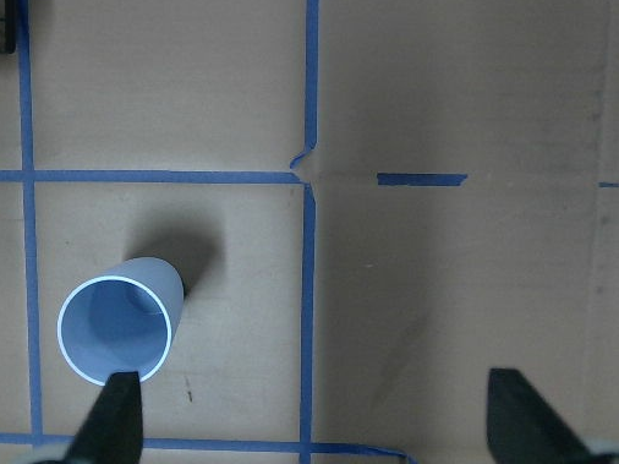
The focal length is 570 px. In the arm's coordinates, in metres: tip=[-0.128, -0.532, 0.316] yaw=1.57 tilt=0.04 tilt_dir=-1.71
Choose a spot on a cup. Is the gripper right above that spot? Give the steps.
Cup: at (119, 317)
Going straight down, the gripper lands at: (303, 202)
Gap right in the image ≈ -0.153 m
Gap up in the image ≈ -0.092 m
Image right, in the arm's axes = (cos(yaw), sin(yaw)) = (cos(1.57), sin(1.57)) = (0.001, 1.000)
Image up, in the arm's axes = (-sin(yaw), cos(yaw)) = (-1.000, 0.001)
Move = gap right * image right + gap up * image up = -0.153 * (0.001, 1.000) + (-0.092) * (-1.000, 0.001) = (0.092, -0.153) m
Goal = tip + move = (-0.128, -0.532) + (0.092, -0.153) = (-0.036, -0.685) m
Length of the move = sqrt(0.092^2 + (-0.153)^2) = 0.179 m
Lined up (within 0.02 m)? 0.179 >= 0.02, so no
